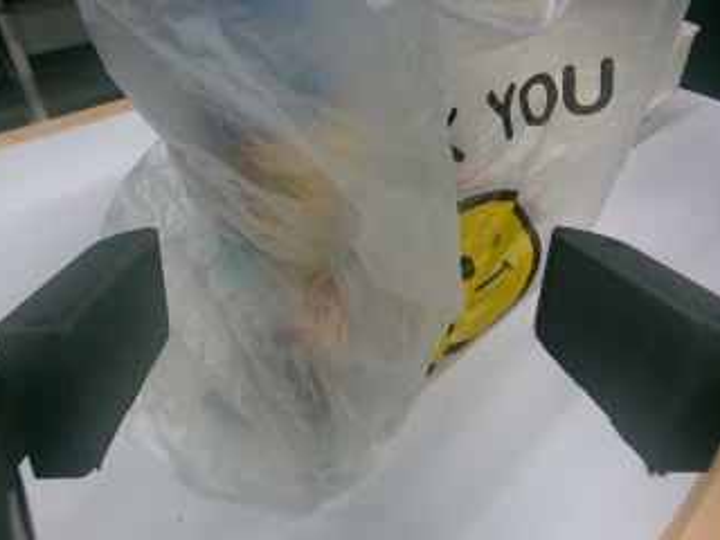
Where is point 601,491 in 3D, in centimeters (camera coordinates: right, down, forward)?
(12.0, 11.1, 25.3)

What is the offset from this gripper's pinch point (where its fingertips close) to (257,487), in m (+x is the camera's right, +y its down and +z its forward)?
(-0.050, 0.102, 0.119)

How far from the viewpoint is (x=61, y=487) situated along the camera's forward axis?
0.719ft

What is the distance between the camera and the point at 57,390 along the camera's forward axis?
6.7 cm

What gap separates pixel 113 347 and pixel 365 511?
0.187 metres

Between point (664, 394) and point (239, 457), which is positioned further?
point (239, 457)

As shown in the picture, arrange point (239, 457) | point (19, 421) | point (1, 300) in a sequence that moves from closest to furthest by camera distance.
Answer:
point (19, 421) < point (239, 457) < point (1, 300)

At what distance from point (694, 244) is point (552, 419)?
225mm

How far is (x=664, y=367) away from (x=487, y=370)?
8.90 inches

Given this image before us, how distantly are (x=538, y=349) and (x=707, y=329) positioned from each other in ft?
0.831

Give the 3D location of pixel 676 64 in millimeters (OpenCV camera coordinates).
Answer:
(310, -203, 504)

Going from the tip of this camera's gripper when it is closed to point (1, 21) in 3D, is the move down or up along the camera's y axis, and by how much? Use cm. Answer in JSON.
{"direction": "up", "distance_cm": 69.9}

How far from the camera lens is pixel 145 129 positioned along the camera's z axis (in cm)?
45.3

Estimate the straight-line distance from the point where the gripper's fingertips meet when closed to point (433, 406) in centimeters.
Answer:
18.4

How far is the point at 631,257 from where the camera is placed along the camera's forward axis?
0.302 feet

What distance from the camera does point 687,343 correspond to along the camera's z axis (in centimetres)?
7.5

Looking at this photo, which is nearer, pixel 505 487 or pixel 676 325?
pixel 676 325

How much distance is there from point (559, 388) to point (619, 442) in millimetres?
40

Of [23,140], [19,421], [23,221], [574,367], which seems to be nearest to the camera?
[19,421]

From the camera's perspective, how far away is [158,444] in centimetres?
23.8

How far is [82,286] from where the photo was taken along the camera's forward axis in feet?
0.248

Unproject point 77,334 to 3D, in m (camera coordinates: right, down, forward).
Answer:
(-0.041, 0.009, 0.068)

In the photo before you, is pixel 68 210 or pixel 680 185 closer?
pixel 68 210

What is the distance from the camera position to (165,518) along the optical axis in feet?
0.709

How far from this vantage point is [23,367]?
0.215ft

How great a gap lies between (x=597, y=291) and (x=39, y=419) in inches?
3.73

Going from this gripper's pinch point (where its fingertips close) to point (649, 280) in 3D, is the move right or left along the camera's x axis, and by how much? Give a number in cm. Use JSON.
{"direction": "right", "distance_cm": 4.7}
